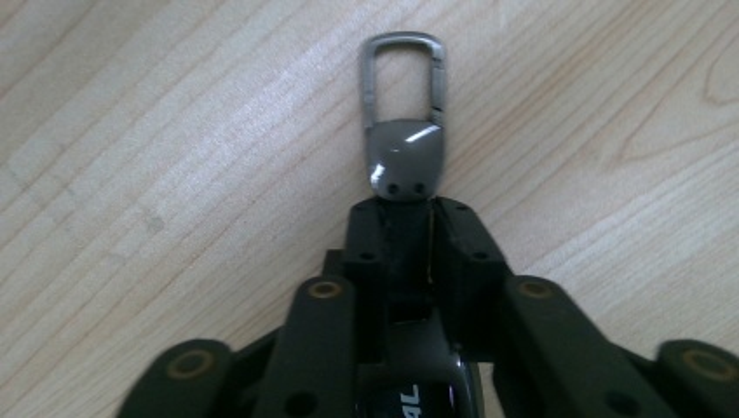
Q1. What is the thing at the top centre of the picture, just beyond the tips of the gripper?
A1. A grey metal clip

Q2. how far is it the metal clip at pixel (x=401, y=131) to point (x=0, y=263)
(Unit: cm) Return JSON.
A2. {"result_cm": 12.3}

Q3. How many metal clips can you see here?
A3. There is one metal clip.

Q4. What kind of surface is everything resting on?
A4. A light wood-grain surface

